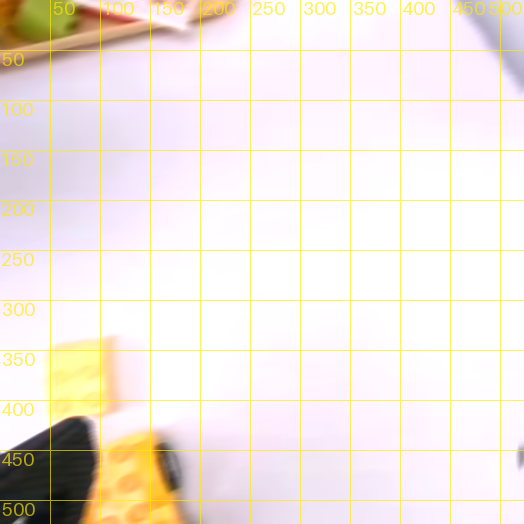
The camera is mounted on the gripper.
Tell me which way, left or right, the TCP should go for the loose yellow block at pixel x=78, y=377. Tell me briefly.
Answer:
Left, I think.
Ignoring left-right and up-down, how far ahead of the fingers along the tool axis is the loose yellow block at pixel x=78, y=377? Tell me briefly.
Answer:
I'd say 12.8 centimetres.
